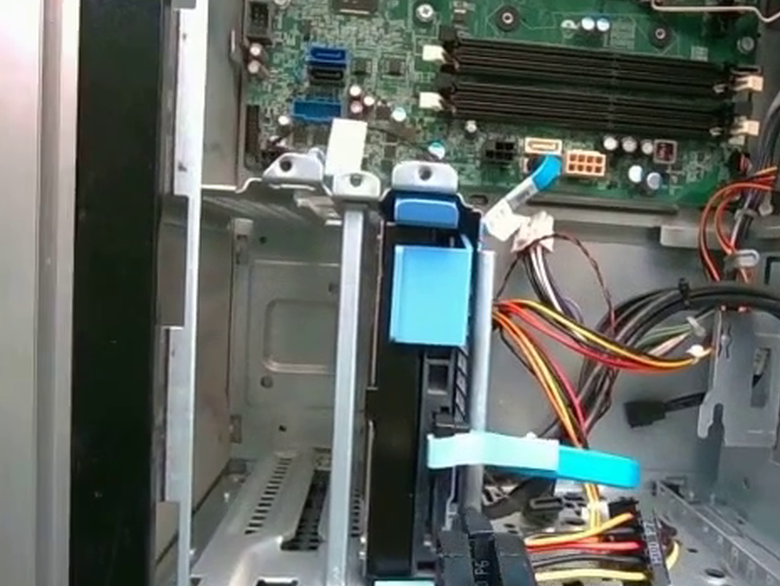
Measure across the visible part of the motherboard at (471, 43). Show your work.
Physical size ≈ 24.1 cm
Endpoints: (246, 35), (753, 54)
Size in pixels = √((753 - 246)² + (54 - 35)²) = 507 px
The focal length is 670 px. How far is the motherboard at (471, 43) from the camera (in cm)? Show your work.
Distance = focal length · physical size / size in pixels = 670 · 24.1 / 507 = 31.8 cm
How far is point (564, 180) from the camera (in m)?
0.32
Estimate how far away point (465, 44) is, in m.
0.30
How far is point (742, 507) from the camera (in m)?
0.32
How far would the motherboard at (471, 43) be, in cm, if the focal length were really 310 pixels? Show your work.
Distance = focal length · physical size / size in pixels = 310 · 24.1 / 507 = 14.7 cm
